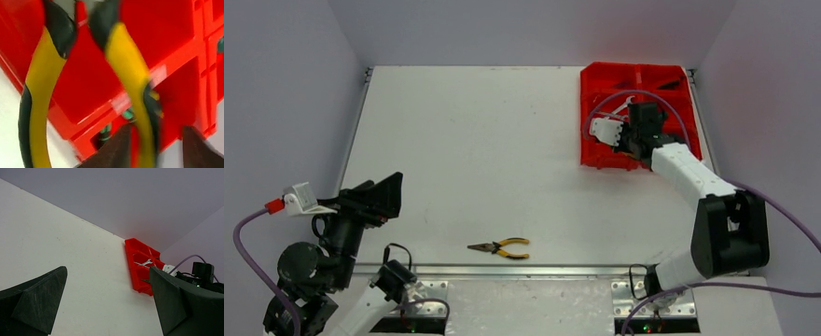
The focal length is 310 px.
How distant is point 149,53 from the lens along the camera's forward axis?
0.206m

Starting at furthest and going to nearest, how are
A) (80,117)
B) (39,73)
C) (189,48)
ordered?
(189,48) → (80,117) → (39,73)

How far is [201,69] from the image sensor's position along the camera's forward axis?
0.237m

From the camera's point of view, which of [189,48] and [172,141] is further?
[172,141]

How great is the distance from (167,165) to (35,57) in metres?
0.331

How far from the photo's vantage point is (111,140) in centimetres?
12.2

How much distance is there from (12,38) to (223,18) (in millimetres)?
153

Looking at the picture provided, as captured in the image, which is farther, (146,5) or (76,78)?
(146,5)

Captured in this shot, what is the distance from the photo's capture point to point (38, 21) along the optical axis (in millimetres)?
217

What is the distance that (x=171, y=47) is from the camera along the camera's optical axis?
204 millimetres

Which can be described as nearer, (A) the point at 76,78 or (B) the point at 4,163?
(A) the point at 76,78

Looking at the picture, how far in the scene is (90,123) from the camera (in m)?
0.190

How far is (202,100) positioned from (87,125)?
12.5 centimetres

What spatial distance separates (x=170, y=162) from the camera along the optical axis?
0.424m

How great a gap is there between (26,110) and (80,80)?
0.063m

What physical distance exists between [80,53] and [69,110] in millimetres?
50

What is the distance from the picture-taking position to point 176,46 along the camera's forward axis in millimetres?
205

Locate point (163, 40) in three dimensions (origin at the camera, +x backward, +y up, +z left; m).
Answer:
(-0.210, 0.030, -0.036)

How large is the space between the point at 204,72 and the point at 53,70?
144mm

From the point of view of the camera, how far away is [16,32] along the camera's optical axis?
133mm

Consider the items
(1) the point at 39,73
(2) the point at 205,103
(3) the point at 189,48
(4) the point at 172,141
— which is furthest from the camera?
(4) the point at 172,141

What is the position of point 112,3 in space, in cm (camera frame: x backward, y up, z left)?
(-12.7, 3.3, -0.1)

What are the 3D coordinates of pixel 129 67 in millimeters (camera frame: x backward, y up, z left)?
(-140, 7, -8)
